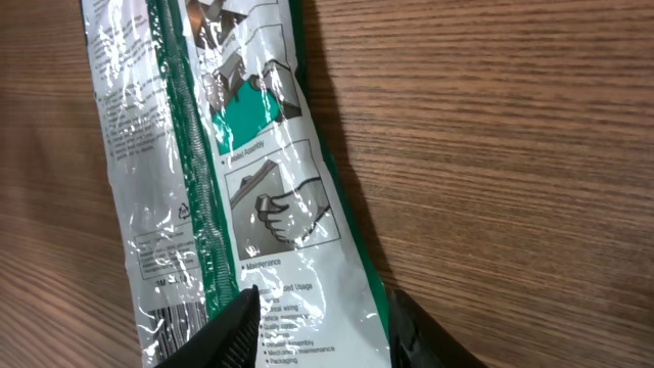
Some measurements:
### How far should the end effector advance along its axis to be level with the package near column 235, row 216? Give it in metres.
0.050 m forward.

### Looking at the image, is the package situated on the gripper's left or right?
Left!

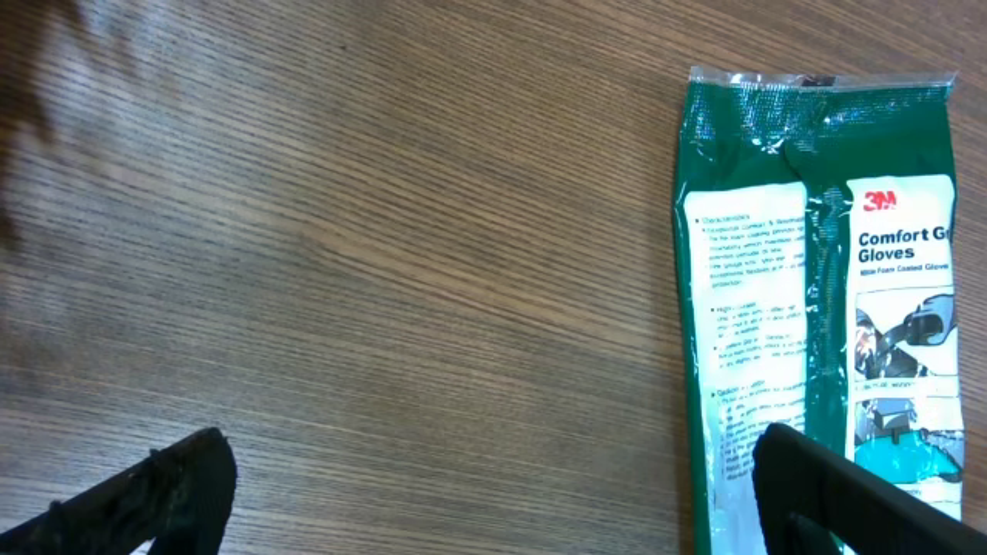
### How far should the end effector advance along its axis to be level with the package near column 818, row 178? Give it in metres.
0.130 m forward.

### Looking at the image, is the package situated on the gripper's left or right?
Right!

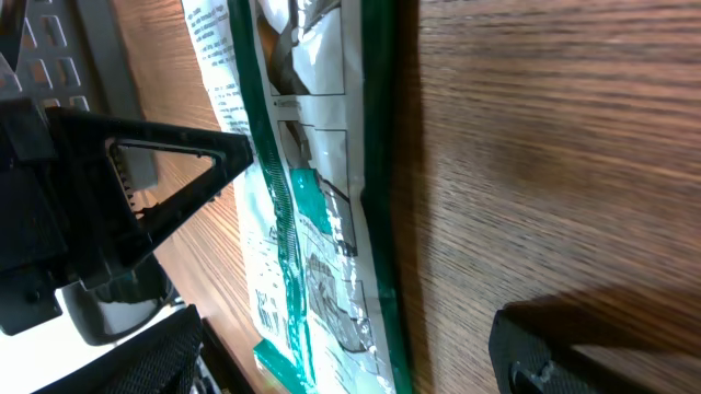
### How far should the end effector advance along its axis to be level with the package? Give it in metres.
0.041 m forward.

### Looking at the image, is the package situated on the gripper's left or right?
Left!

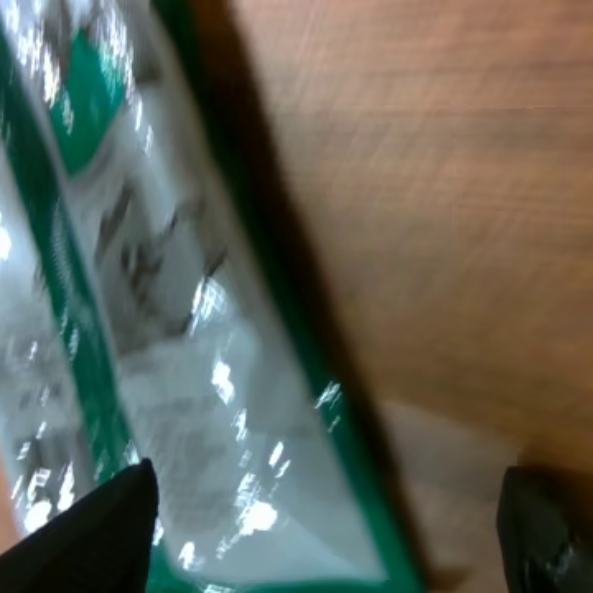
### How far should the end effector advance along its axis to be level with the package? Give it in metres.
0.039 m forward.

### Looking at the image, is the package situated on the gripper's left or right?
Left!

